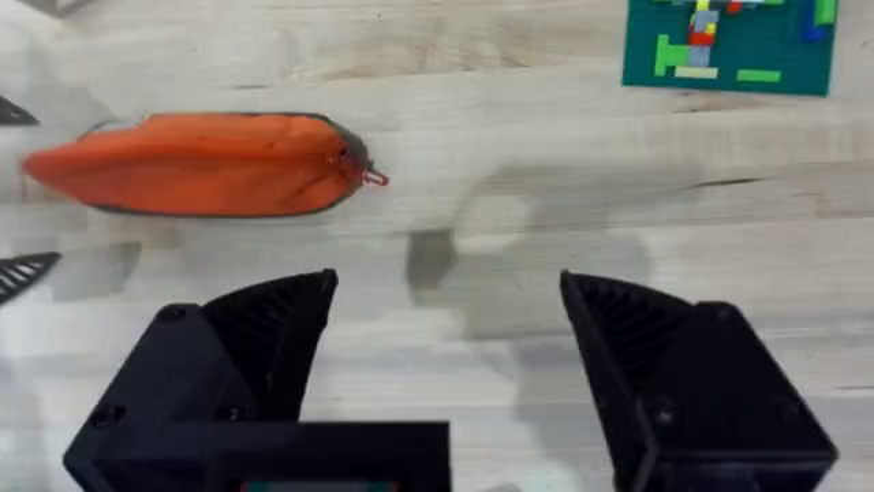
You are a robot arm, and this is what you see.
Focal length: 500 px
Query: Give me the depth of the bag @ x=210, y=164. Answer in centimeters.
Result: Maybe 36.8 cm.
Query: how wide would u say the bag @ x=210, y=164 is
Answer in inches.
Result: The bag @ x=210, y=164: about 3.1 in.
